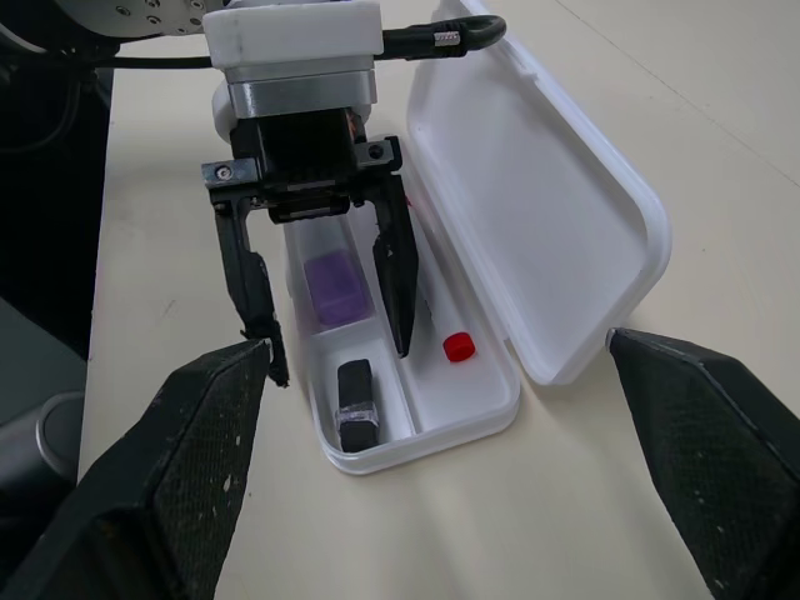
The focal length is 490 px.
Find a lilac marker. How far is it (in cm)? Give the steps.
Location: (336, 286)
Opposite edges: (311, 296), (364, 281)
Span in pixels = √((364 − 311)² + (296 − 281)²) = 55 px
True span ≈ 2.7 cm
Distance = focal length × true span ÷ span in pixels = 490 × 2.7 ÷ 55 = 24.1 cm
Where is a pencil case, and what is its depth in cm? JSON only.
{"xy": [588, 238], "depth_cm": 17.7}
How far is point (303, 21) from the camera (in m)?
0.134
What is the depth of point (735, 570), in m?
0.066
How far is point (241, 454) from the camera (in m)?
0.084
